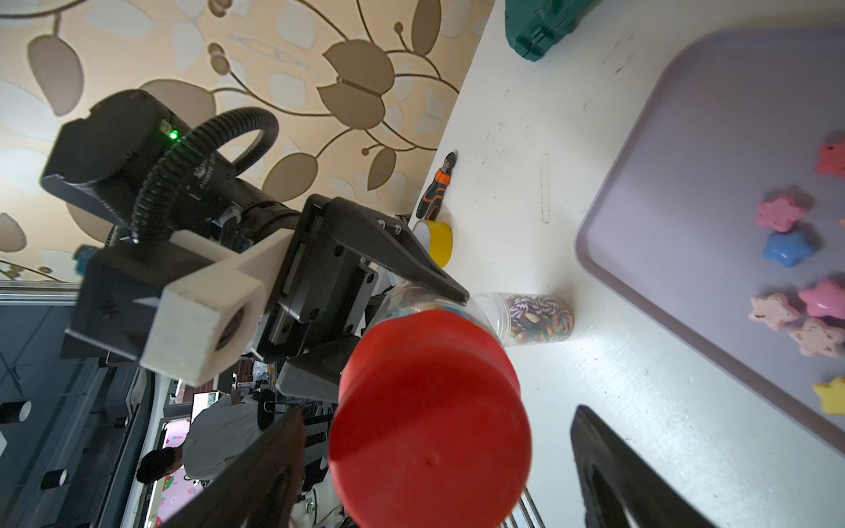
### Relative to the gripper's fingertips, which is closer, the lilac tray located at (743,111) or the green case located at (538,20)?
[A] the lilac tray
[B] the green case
A

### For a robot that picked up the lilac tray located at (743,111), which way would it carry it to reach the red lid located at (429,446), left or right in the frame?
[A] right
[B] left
B

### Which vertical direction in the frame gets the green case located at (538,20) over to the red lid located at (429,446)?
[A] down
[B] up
A

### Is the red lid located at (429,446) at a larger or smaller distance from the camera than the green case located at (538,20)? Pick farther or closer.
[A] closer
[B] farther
A

